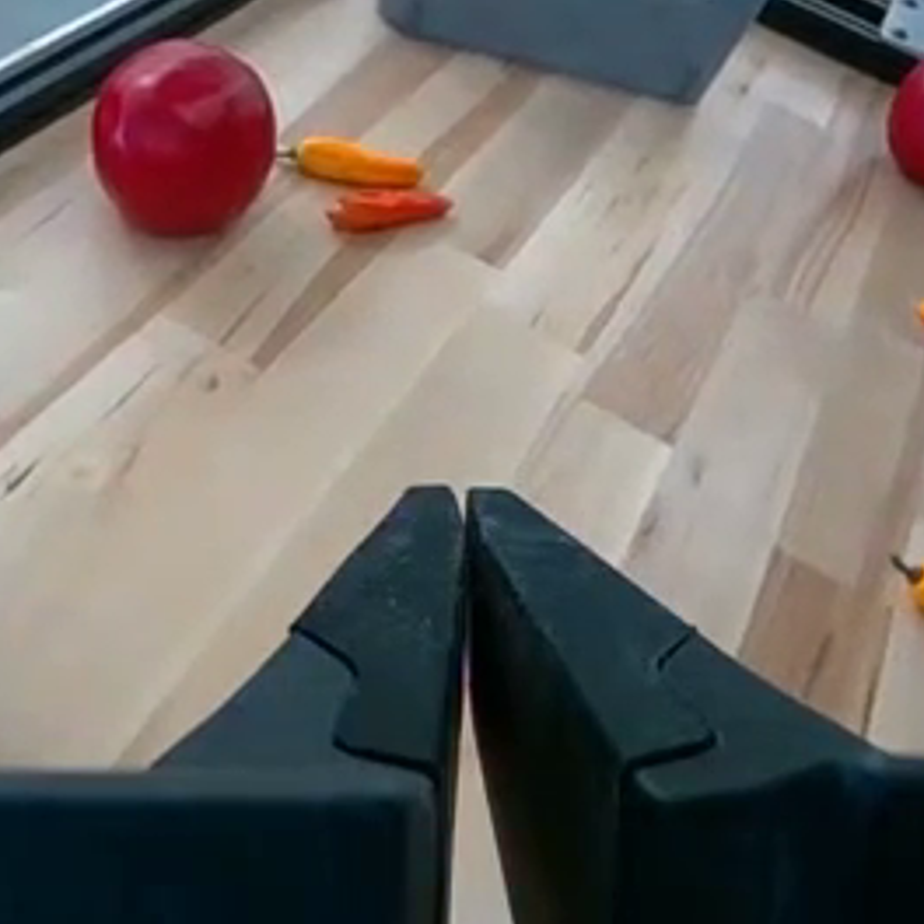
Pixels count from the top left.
Measured across, the red fruit @ 187,110 comes to 7 cm.
The red fruit @ 187,110 appears at a camera distance of 40 cm.
